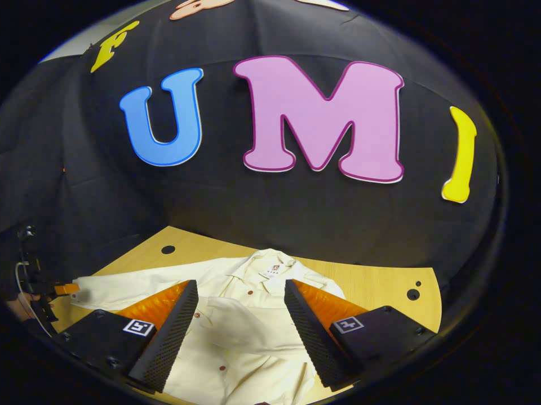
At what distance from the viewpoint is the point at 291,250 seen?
1.827 feet

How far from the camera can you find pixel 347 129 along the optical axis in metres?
0.315

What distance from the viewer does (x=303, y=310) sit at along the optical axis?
95 mm

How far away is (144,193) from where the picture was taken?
55.9 cm

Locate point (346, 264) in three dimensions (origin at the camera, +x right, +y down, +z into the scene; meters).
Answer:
(0.261, 0.226, 0.528)

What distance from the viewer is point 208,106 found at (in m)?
0.345

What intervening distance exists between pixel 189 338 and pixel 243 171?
1.488ft

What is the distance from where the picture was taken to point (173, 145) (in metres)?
0.410

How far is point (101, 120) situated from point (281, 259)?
82.5cm

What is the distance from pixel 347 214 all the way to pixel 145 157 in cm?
60.6

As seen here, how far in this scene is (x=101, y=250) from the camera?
0.570 m

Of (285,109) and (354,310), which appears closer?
(354,310)

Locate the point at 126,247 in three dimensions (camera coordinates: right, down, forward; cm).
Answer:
(-62.9, 23.2, 58.8)

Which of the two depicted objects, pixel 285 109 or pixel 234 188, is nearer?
pixel 285 109

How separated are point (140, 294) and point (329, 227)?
21.86 inches

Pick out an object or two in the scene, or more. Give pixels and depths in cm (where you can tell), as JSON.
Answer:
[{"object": "cream button-up shirt", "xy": [235, 360]}, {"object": "wooden table", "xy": [371, 284], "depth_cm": 43.3}]

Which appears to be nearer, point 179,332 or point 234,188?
point 179,332

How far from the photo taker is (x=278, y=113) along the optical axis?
330 millimetres
